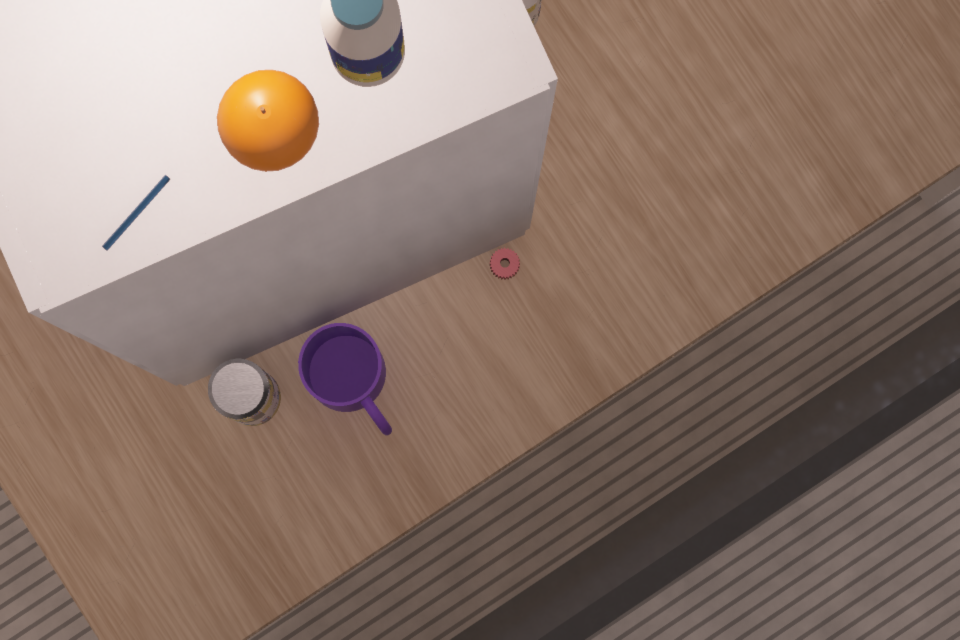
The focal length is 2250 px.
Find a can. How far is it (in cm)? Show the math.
Position in the image: (244, 392)
Opposite edges: (231, 419), (257, 366)
Apparent span = sqrt((257 - 231)^2 + (419 - 366)^2) = 59 px
Physical span ≈ 5.1 cm
Distance = focal length * physical span / apparent span = 2250 * 5.1 / 59 = 194.5 cm
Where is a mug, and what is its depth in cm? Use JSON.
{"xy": [344, 370], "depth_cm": 208.8}
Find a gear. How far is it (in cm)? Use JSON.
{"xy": [507, 257], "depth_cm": 208.4}
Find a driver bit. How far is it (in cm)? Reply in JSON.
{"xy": [136, 212], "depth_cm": 139.8}
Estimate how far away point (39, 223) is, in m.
1.40
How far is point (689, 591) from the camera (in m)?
2.85
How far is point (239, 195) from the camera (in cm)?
140.4
